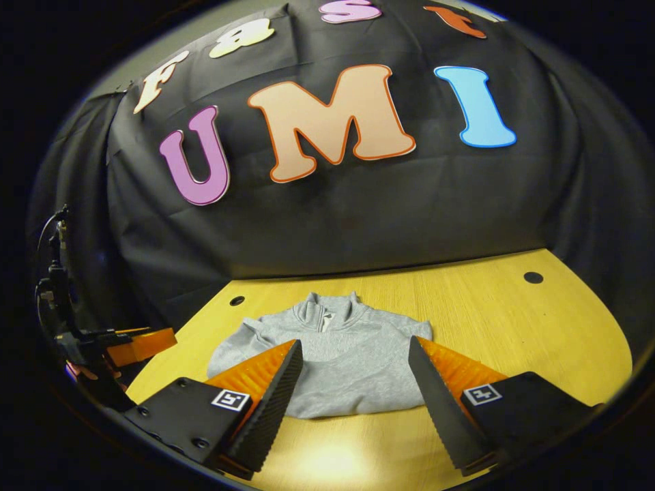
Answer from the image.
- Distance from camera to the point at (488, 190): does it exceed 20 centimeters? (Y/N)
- Y.
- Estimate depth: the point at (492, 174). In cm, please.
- ~42.1 centimeters.
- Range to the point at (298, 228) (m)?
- ~0.586 meters.
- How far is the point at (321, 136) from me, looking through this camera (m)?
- ~0.477 meters.
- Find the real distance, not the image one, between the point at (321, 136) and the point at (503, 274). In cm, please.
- ~59.7 centimeters.
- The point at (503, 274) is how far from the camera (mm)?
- ~407 millimeters.
